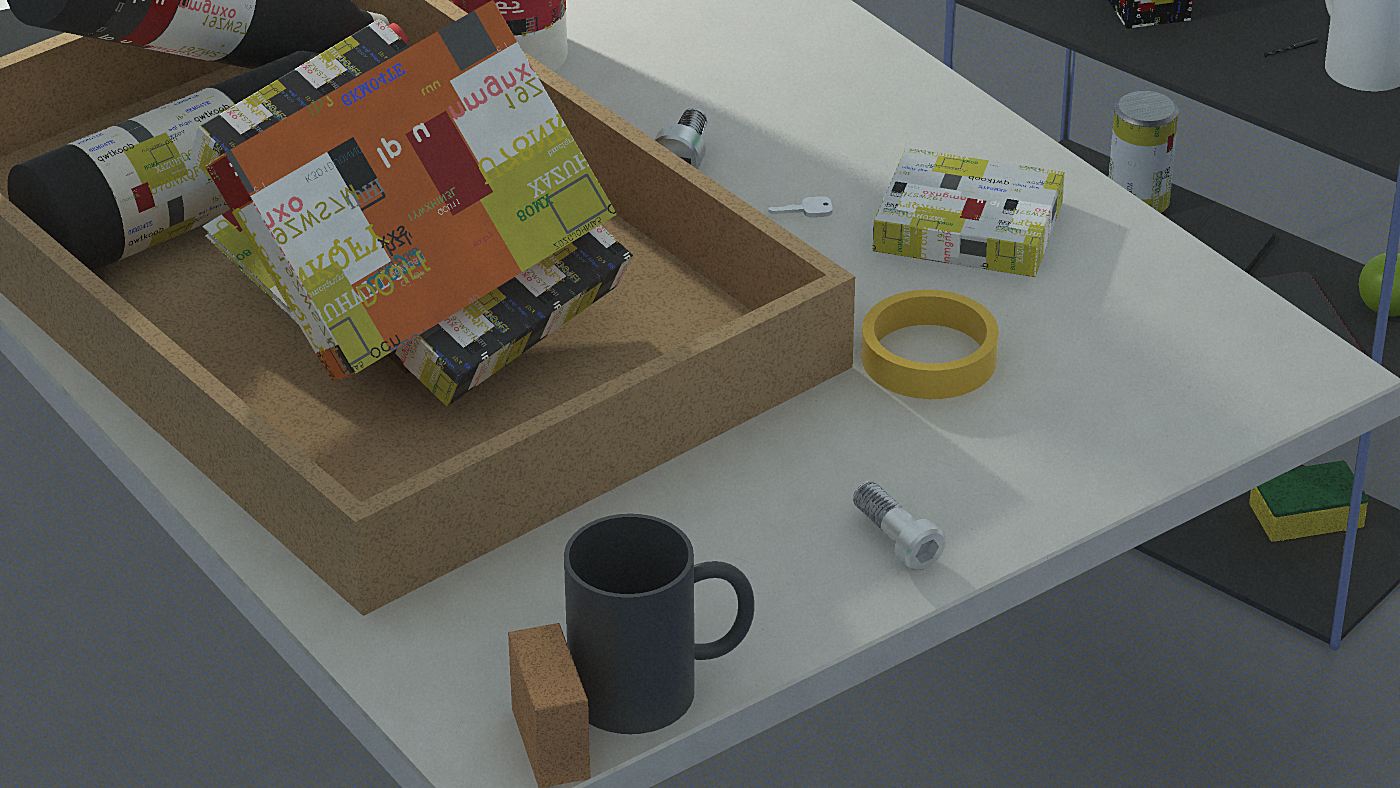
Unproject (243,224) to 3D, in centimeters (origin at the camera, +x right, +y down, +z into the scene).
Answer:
(-29.6, -11.0, 221.5)

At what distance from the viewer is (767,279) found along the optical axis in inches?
91.25

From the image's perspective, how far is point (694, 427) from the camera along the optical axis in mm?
2224

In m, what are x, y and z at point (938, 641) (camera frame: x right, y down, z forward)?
(0.148, 0.154, 2.120)

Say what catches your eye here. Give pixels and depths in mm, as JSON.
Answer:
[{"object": "box", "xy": [411, 191], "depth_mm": 2212}, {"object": "bottle", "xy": [205, 25], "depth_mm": 2411}]

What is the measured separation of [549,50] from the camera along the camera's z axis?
8.483ft

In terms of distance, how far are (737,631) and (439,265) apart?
349mm

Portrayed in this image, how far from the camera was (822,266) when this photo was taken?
226.6 centimetres

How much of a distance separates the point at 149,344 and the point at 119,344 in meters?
0.048

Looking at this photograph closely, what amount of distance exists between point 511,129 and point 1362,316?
1.449 metres

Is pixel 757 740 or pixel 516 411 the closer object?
pixel 516 411

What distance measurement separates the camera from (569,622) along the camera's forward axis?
6.549 feet

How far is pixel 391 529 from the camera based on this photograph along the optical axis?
208.1 cm

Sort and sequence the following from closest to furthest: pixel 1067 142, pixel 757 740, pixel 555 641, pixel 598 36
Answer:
pixel 555 641, pixel 598 36, pixel 757 740, pixel 1067 142

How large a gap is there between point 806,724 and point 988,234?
1118mm

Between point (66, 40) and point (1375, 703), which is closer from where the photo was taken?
point (66, 40)

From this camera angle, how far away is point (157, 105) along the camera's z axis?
255.9cm

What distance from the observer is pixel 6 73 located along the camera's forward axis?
8.109 ft
